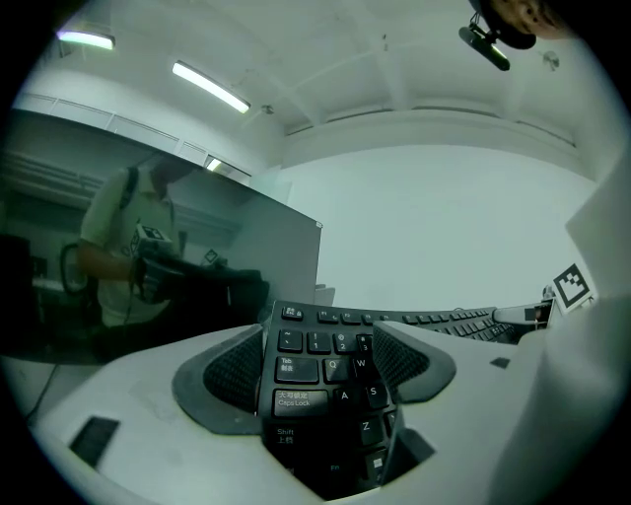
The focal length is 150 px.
Query: What's the depth of the keyboard at pixel (320, 345) in this frame, in cm? No need to be exact. Return JSON.
Result: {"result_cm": 9}
Query: Which is closer to where the photo was taken from, point (449, 188) or point (405, 320)? Return JSON.
Result: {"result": "point (405, 320)"}
Query: Is point (285, 270) set back farther from the camera than point (298, 160)? Return JSON.
Result: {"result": false}
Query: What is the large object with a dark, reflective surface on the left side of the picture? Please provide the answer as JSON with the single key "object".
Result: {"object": "monitor"}
Query: How far is point (219, 127) from me, looking through this camera, in cm? No need to be exact. Return JSON.
Result: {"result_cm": 169}
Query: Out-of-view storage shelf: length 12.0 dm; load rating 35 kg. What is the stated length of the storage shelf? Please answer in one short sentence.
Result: The stated length of the storage shelf is 12.0 dm.
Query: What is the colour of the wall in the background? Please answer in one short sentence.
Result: The wall in the background is white.
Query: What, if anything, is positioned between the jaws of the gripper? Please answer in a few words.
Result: A computer keyboard.
